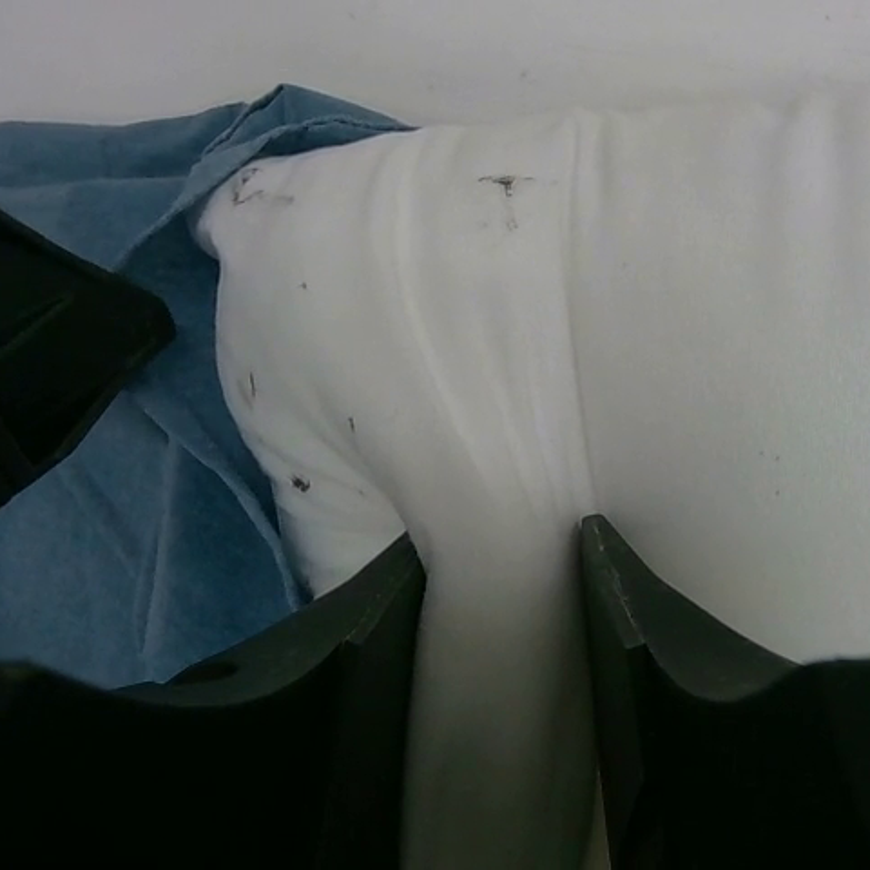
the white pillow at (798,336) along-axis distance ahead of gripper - 59 mm.
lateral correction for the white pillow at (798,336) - Right.
